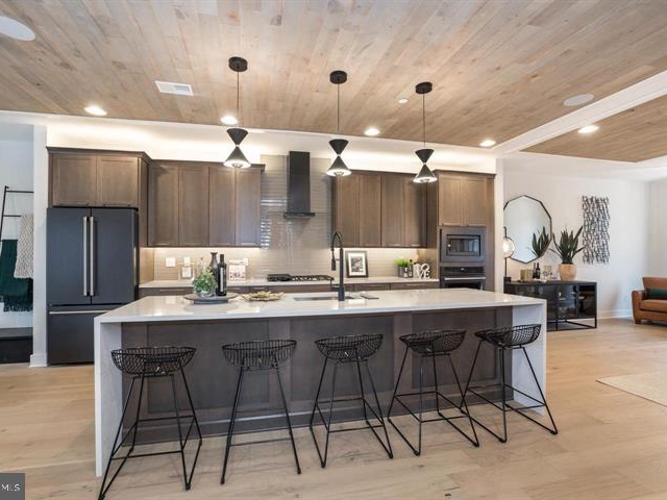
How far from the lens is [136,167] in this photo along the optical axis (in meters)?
4.17

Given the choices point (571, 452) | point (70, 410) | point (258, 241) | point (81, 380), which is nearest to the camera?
point (571, 452)

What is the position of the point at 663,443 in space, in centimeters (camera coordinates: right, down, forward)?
(235, 138, 259)

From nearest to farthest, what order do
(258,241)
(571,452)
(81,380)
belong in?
(571,452)
(81,380)
(258,241)

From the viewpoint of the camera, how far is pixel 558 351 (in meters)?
4.85

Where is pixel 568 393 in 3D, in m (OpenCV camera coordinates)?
(2.24, 1.37, 3.43)

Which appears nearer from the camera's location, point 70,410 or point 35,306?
point 70,410

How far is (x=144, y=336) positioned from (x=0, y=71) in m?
2.70

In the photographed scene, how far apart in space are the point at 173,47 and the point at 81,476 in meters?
2.99

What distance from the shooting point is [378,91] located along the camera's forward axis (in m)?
3.39

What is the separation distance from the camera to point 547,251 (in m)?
6.81

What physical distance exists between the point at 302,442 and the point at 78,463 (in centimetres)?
146

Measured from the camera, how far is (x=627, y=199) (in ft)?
24.5

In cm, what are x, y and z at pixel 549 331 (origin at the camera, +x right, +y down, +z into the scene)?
(362, 137, 601)

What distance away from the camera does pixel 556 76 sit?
3.17 meters

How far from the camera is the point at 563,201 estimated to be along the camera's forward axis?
6.95 metres

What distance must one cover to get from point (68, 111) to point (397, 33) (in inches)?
143

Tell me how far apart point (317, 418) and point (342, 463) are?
0.49 meters

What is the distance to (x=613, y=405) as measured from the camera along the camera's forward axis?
318cm

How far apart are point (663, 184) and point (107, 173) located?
1005 cm

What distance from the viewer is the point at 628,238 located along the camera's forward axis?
24.5 ft

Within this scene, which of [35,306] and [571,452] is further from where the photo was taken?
[35,306]

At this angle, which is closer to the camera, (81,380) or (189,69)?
(189,69)
